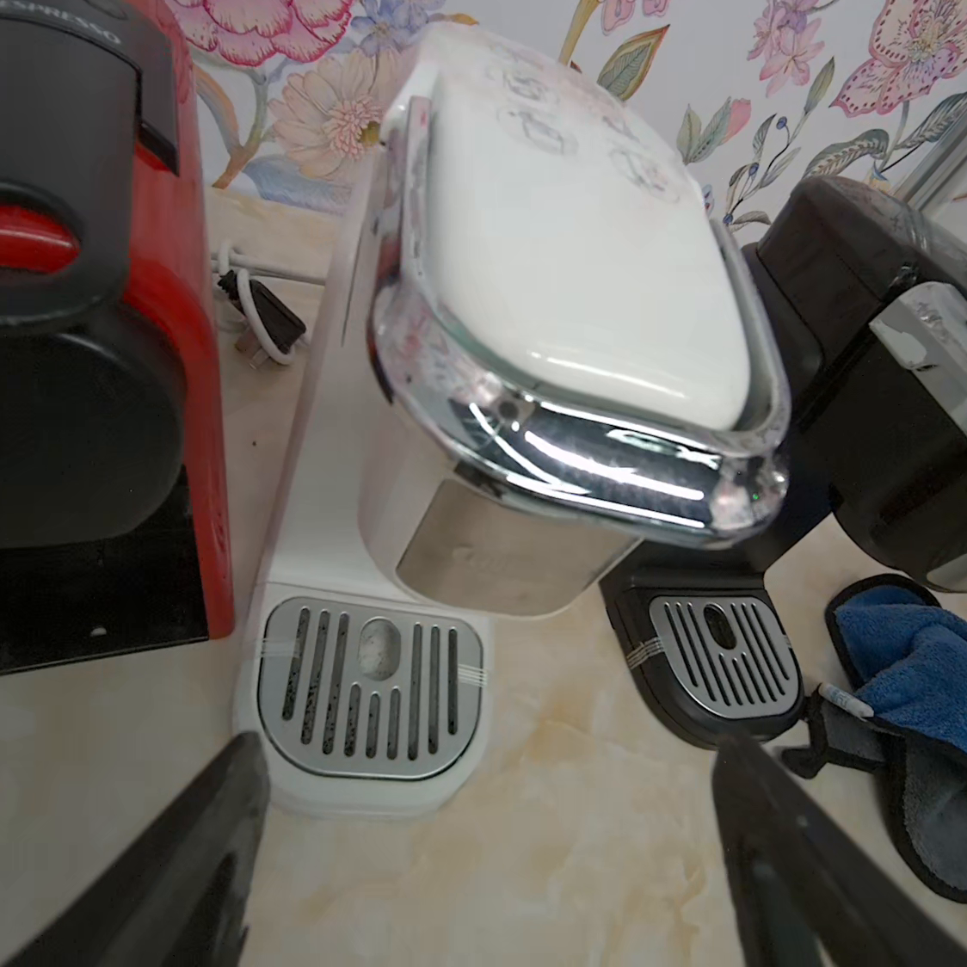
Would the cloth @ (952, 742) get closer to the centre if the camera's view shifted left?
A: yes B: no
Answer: B: no
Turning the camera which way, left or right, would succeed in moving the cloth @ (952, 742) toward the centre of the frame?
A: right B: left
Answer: A: right
